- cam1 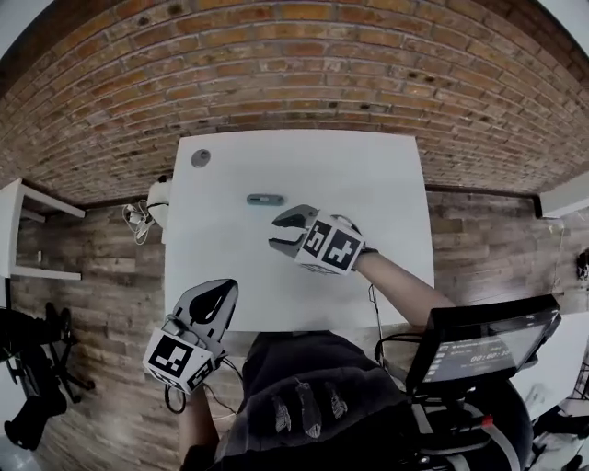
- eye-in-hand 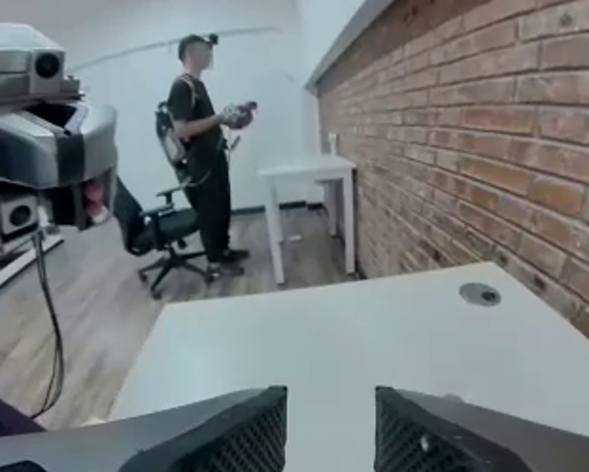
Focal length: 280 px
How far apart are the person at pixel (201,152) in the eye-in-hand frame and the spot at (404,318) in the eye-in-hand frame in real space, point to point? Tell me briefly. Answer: 1.7 m
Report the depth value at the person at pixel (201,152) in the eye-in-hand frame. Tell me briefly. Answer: I'd estimate 1.7 m.
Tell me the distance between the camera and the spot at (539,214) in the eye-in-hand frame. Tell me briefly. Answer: Close to 0.4 m.
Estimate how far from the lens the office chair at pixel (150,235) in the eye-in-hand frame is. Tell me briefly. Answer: Around 1.8 m.
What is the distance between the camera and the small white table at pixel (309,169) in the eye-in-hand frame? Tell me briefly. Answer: Roughly 1.8 m.
